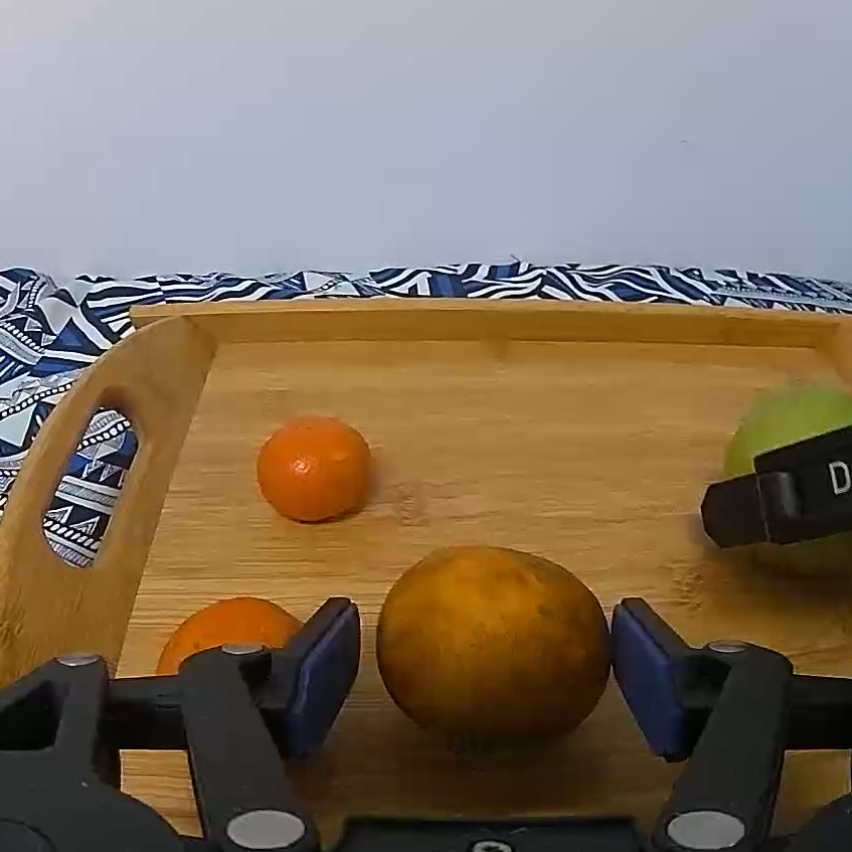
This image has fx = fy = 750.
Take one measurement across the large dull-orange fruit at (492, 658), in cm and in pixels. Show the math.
Actual span ~ 3.9 cm
Endpoints: (492, 547), (492, 745)
Apparent span = 745 - 547 = 198 px
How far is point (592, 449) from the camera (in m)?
0.275
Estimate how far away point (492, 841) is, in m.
0.061
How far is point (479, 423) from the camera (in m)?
0.284
